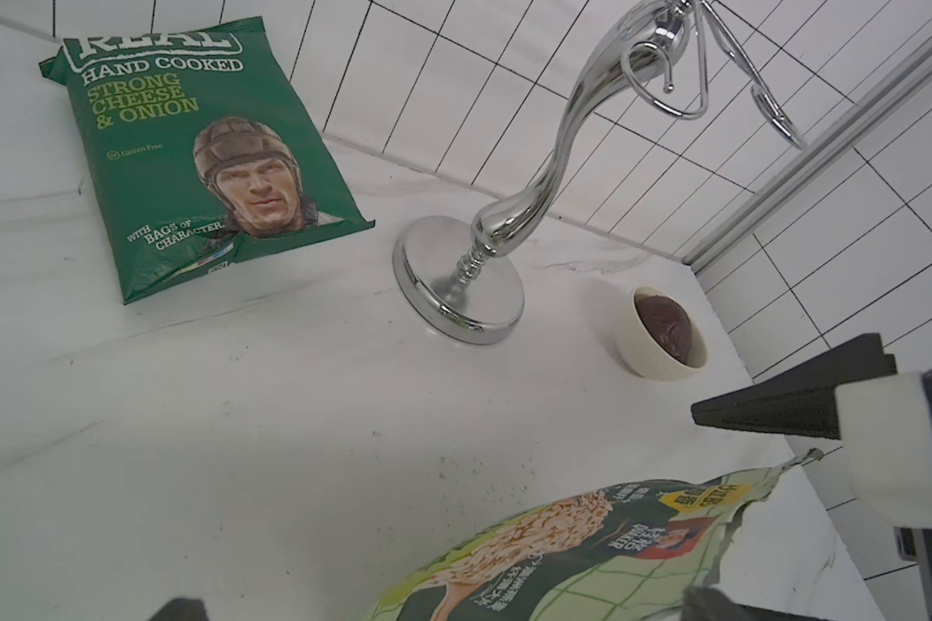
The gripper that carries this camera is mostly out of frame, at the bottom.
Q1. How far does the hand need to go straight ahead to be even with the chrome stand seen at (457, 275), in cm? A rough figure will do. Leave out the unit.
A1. 42

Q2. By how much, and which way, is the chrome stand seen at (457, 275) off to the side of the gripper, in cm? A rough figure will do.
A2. right 4

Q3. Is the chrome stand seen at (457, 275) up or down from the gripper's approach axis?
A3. down

